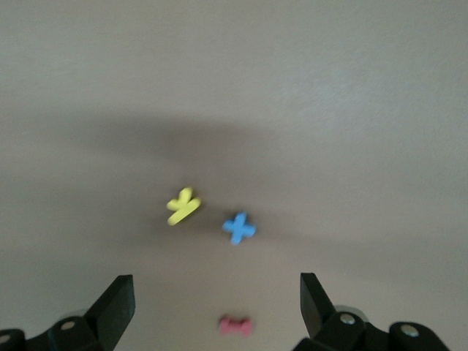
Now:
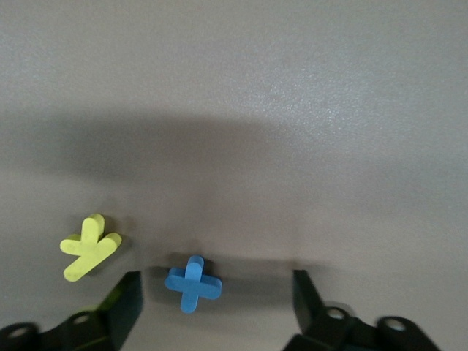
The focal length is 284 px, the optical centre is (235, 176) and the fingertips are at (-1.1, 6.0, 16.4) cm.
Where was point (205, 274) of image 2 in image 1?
[246, 221]
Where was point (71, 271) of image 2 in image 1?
[171, 220]
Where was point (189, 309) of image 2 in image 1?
[235, 243]
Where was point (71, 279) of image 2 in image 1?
[171, 224]
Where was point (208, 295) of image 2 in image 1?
[246, 235]
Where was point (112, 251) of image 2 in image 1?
[195, 208]
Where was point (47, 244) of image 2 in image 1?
[158, 204]
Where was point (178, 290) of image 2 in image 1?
[229, 232]
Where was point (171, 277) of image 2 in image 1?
[225, 224]
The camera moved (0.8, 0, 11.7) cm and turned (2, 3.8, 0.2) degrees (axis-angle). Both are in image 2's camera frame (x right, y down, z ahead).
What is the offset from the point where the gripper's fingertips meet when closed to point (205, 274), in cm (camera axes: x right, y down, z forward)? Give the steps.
Match in image 1: (246, 221)
Lens distortion: small
With the camera's turn undone = (246, 221) rotated by (-2, -3.8, -0.2) degrees = (227, 231)
Shift in y = 231 - 274 = -43 px
Pixels from centre = 231 - 176 = 55 px
Depth = (focal length * move down - pixels from centre * move ahead) / shift = (284 * 0 - 55 * 11.7) / (-43) = (0 - 643.5) / (-43) = -643.5 / (-43) = 15.0 cm
Right of the camera = (x - centre x) * depth / focal length = (205 - 235) * 15.0 / 284 = -1.6 cm
Down from the camera = (y - centre y) * depth / focal length = (274 - 176) * 15.0 / 284 = 5.2 cm
From the fingertips = (right, down, depth) - fingertips = (-1.6, 5.2, 15.0) - (-1.1, 6.0, 16.4) = (-0.5, -0.8, -1.4) cm
Between the fingers? yes
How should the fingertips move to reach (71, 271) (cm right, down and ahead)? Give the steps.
Match in image 1: (171, 220)
Lens distortion: small
With the camera's turn undone = (171, 220) rotated by (-2, -3.8, -0.2) degrees = (151, 231)
Shift in x = 151 - 71 = 80 px
Pixels from centre = 151 - 235 = -84 px
Depth = (focal length * move right - pixels from centre * move ahead) / shift = (284 * 0.8 - (-84) * 11.7) / 80 = (227.2 - (-982.8)) / 80 = 1210 / 80 = 15.1 cm
Right of the camera = (x - centre x) * depth / focal length = (71 - 235) * 15.1 / 284 = -8.7 cm
Down from the camera = (y - centre y) * depth / focal length = (271 - 176) * 15.1 / 284 = 5.1 cm
From the fingertips = (right, down, depth) - fingertips = (-8.7, 5.1, 15.1) - (-1.1, 6.0, 16.4) = (-7.6, -0.9, -1.3) cm
Between the fingers? no
